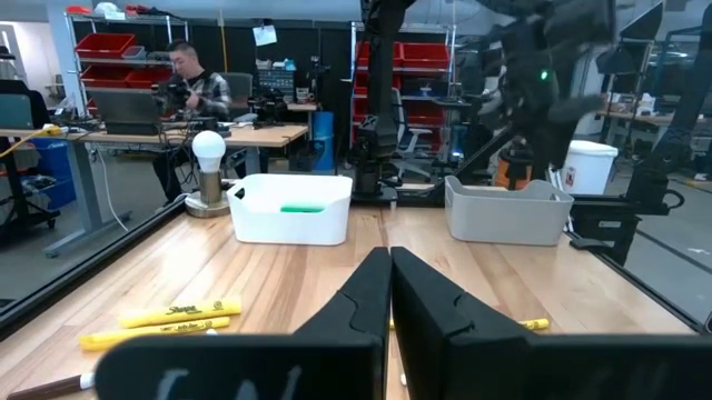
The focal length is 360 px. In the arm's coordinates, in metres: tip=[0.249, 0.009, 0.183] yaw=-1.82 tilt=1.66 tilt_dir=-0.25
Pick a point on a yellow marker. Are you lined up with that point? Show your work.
Yellow marker: pixel (204, 310)
Where the gripper would land if lowered straight down: below the image
Error right in the image ≈ -0.175 m
Error up in the image ≈ 0.251 m
Image right, in the arm's axes = (cos(yaw), sin(yaw)) = (cos(-1.82), sin(-1.82)) = (-0.247, -0.969)
Image up, in the arm's axes = (-sin(yaw), cos(yaw)) = (0.969, -0.247)
Move = error right * image right + error up * image up = -0.175 * (-0.247, -0.969) + 0.251 * (0.969, -0.247) = (0.286, 0.108) m
Target = tip + move = (0.249, 0.009) + (0.286, 0.108) = (0.535, 0.117) m
Distance to move = sqrt(0.286^2 + 0.108^2) = 0.306 m
Lined up (within 0.02 m)? 0.306 >= 0.02, so no
